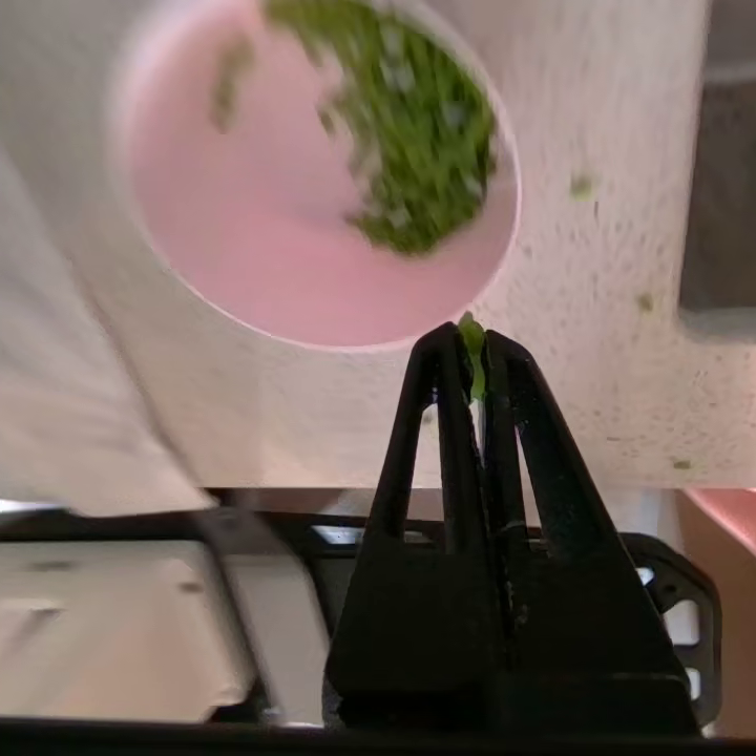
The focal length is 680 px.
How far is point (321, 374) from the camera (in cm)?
30.0
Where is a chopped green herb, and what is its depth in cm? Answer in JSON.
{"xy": [412, 108], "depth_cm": 21.3}
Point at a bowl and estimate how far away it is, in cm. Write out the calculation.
Location: (244, 192)
Edge pixels: (315, 66), (315, 347)
Apparent size = 347 − 66 = 281 px
Actual size ≈ 9.7 cm
Distance = focal length × actual size ÷ apparent size = 680 × 9.7 ÷ 281 = 23.5 cm
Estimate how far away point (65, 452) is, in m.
0.35
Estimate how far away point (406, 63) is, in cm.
20.5
